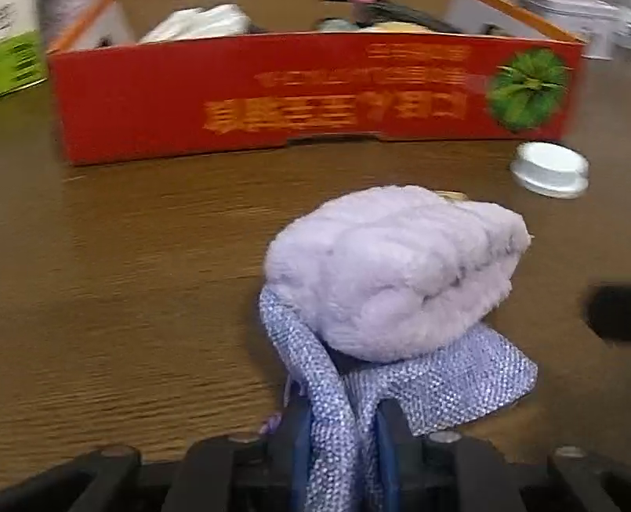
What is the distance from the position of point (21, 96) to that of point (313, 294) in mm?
402

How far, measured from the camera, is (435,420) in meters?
0.160

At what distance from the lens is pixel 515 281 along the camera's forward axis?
0.239m

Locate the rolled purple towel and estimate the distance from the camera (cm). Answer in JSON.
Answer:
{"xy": [395, 277], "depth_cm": 15.1}

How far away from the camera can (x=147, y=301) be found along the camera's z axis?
0.226 meters

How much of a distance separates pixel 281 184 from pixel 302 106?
0.053 meters

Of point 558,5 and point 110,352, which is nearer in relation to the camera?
point 110,352

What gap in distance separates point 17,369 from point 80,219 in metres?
0.104

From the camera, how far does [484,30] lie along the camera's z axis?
1.507 feet

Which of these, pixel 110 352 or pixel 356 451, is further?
pixel 110 352

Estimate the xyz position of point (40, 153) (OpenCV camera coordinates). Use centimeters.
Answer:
(-17.8, -6.7, 34.6)

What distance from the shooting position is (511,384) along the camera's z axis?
0.561ft

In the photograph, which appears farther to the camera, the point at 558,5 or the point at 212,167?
the point at 558,5

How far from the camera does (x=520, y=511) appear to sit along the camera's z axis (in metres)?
0.073

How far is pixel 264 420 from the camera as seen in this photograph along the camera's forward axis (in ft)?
0.584

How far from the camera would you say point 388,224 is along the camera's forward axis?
6.37 inches

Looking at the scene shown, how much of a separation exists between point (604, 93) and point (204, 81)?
0.362m

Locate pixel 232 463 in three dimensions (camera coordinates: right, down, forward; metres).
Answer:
(-0.014, 0.034, 0.092)
